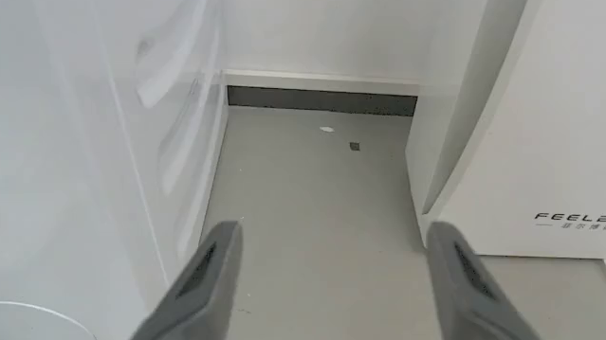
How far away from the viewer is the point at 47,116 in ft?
0.86

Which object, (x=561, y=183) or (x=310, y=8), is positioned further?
(x=310, y=8)

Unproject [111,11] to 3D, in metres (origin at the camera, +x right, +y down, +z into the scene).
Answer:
(-0.120, -0.099, 0.309)

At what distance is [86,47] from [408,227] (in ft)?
1.63

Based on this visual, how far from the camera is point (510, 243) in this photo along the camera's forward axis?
58.6cm

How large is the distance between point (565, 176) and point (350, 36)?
0.42 metres

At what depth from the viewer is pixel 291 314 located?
1.806ft

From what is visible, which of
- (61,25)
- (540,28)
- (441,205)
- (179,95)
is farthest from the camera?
(441,205)

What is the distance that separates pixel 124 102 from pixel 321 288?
34.5cm

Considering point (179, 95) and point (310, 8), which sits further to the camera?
point (310, 8)

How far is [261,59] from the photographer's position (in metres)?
0.83

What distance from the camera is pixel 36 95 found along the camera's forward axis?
0.25m

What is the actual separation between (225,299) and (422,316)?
1.668 feet

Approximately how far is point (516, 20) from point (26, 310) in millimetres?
497

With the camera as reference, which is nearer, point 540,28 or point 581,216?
point 540,28

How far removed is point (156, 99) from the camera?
1.376 ft

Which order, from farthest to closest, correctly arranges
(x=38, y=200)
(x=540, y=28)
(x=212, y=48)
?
(x=212, y=48)
(x=540, y=28)
(x=38, y=200)

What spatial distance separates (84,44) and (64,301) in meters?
0.23

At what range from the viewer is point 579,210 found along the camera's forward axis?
53.1 cm

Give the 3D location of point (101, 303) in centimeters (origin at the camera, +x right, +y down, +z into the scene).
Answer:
(-16.7, 11.1, 38.7)

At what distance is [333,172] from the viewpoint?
0.75 meters

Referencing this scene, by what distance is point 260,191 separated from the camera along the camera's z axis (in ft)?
2.35

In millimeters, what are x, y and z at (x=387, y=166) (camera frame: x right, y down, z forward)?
(139, -6, 766)
